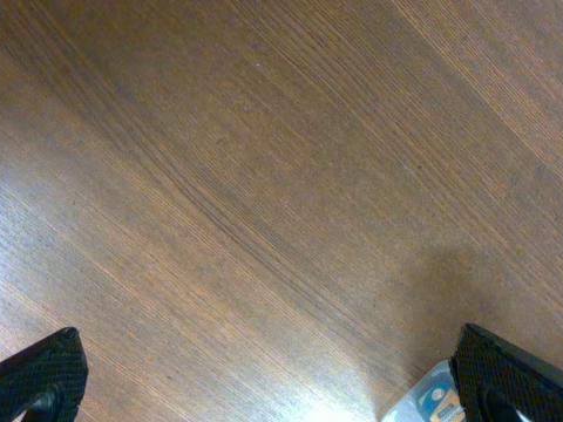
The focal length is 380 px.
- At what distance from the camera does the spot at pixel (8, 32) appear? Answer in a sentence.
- The camera's distance to the spot at pixel (8, 32) comes out to 0.339 m.
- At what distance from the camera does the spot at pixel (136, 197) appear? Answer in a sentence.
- The camera's distance to the spot at pixel (136, 197) comes out to 0.365 m.
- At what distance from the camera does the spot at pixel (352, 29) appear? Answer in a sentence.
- The camera's distance to the spot at pixel (352, 29) comes out to 0.365 m.
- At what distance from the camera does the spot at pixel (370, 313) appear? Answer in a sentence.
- The camera's distance to the spot at pixel (370, 313) comes out to 0.396 m.
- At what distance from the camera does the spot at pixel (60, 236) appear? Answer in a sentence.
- The camera's distance to the spot at pixel (60, 236) comes out to 0.363 m.
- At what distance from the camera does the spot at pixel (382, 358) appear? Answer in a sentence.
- The camera's distance to the spot at pixel (382, 358) comes out to 0.404 m.
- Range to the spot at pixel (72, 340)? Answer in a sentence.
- Relative to the camera, the spot at pixel (72, 340) sits at a depth of 0.089 m.
